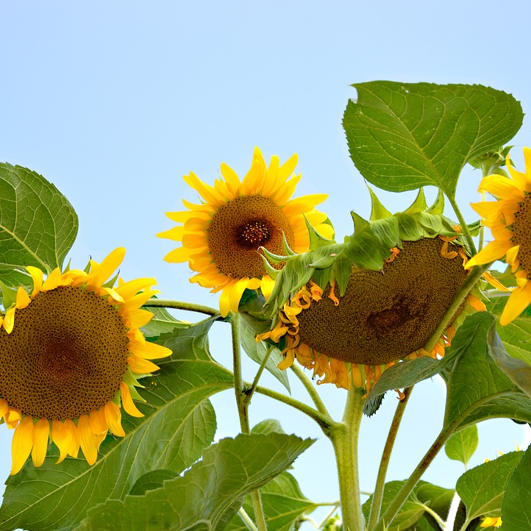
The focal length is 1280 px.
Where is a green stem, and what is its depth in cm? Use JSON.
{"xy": [351, 490], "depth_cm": 96.2}
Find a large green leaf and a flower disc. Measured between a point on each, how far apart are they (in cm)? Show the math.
Large green leaf: at (128, 454), depth ≈ 101.6 cm
Flower disc: at (386, 307), depth ≈ 93.8 cm
Difference in the image plane ≈ 23.3 cm
Depth difference = 101.6 - 93.8 = 7.8 cm
Total distance = √(difference in the image plane² + depth difference²) = √(23.3² + 7.8²) = 24.6 cm
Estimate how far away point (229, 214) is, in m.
1.10
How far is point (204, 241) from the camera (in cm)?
110.0
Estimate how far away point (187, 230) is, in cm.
109.5
